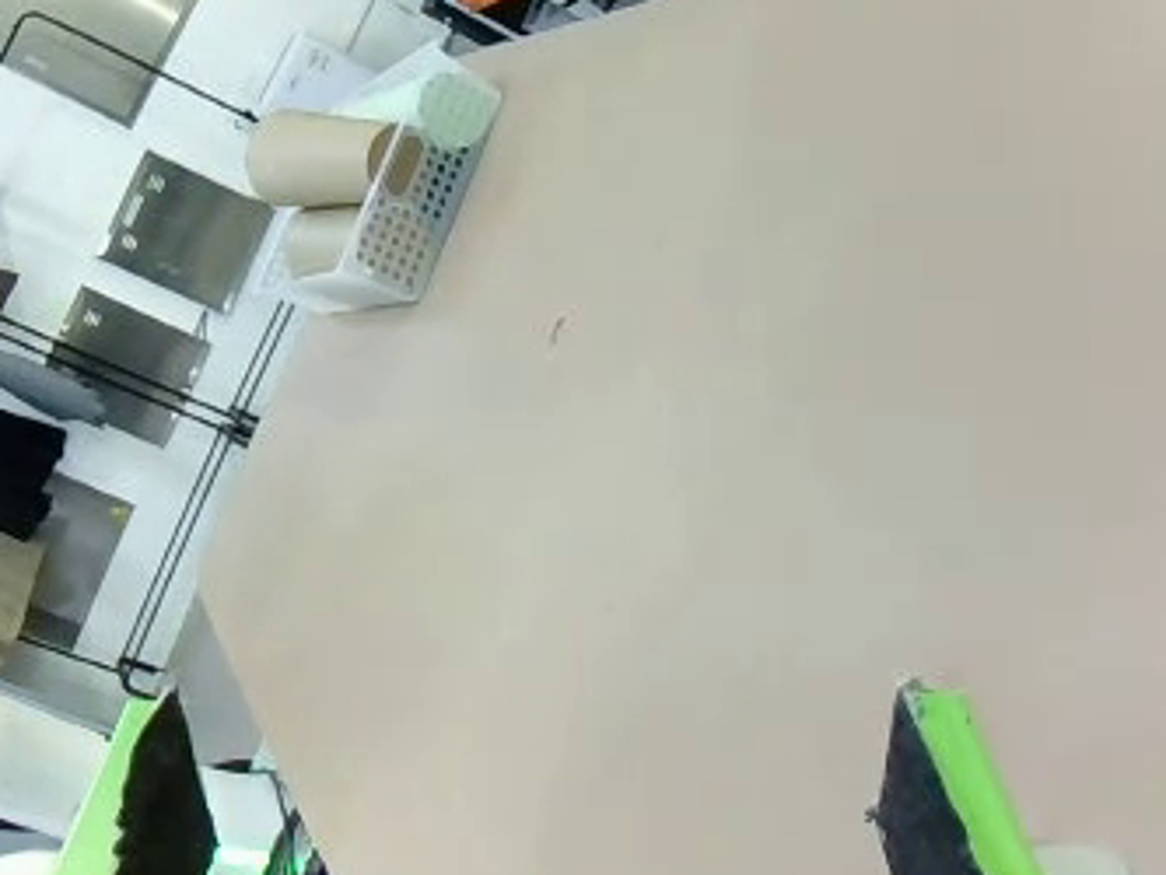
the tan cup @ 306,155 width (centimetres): 7.1
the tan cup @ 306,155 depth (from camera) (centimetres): 101.1
